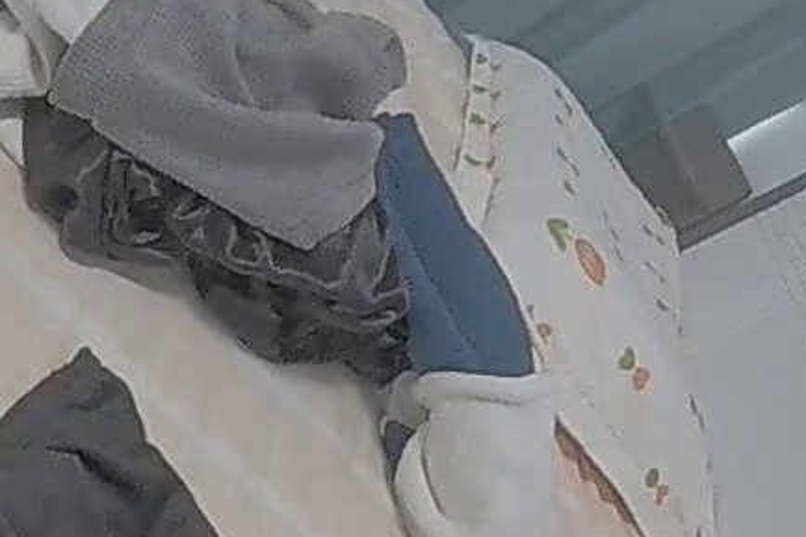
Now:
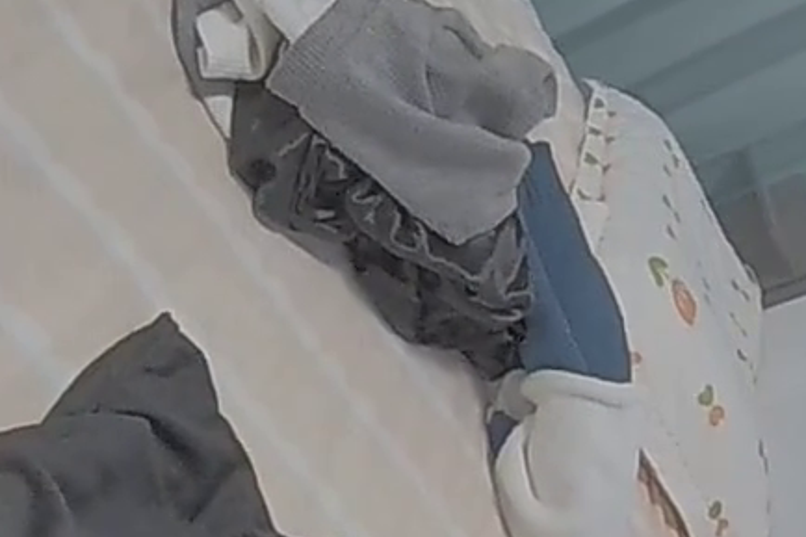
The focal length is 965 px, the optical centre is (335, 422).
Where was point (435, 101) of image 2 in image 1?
[254, 89]
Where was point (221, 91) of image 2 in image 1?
[8, 114]
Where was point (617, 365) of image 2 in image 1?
[516, 351]
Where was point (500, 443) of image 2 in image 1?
[397, 456]
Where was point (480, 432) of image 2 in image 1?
[372, 447]
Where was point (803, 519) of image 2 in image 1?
[747, 472]
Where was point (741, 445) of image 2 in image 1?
[672, 404]
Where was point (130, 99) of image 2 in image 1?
out of view
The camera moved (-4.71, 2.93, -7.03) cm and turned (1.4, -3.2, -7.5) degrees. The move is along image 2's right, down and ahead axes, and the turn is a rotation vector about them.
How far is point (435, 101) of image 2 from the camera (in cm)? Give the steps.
In image 1: (254, 89)
Lens distortion: too large to triangulate
Depth by eye ~ 52.4 cm
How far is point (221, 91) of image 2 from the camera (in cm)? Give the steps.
In image 1: (8, 114)
Lens distortion: too large to triangulate
Depth by eye ~ 50.9 cm
